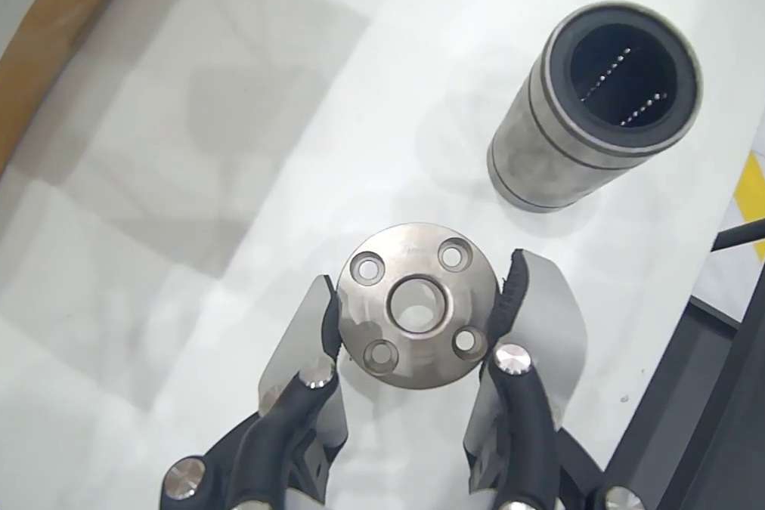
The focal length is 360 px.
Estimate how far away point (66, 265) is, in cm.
17.5
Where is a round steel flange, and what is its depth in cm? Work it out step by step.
Pixel: (418, 290)
Edge pixels: (400, 386), (428, 224)
Apparent size = sqrt((428 - 400)^2 + (386 - 224)^2) = 164 px
Real size ≈ 5.2 cm
Distance = focal length * real size / apparent size = 360 * 5.2 / 164 = 11.4 cm
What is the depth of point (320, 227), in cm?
17.4
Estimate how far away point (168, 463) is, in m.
0.168
